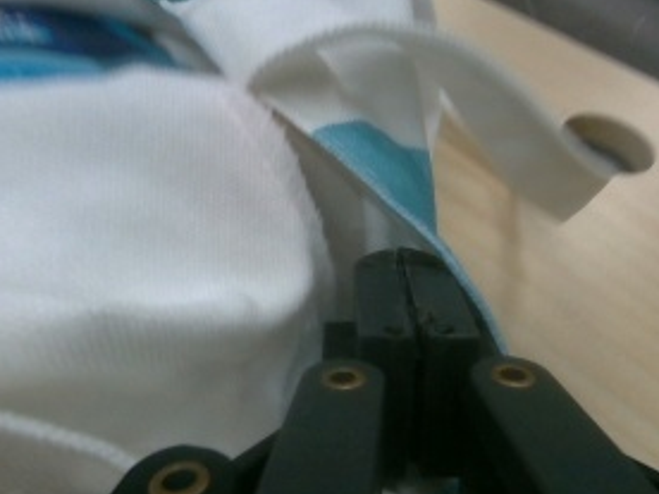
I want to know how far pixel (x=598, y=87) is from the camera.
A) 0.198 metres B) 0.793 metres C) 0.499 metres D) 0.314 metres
D
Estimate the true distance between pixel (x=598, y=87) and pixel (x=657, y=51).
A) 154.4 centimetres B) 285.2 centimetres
A
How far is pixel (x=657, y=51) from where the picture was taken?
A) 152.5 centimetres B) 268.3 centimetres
A
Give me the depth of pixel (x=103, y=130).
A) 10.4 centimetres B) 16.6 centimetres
A
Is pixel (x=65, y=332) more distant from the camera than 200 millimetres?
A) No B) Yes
A
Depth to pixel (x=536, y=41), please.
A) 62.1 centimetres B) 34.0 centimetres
B
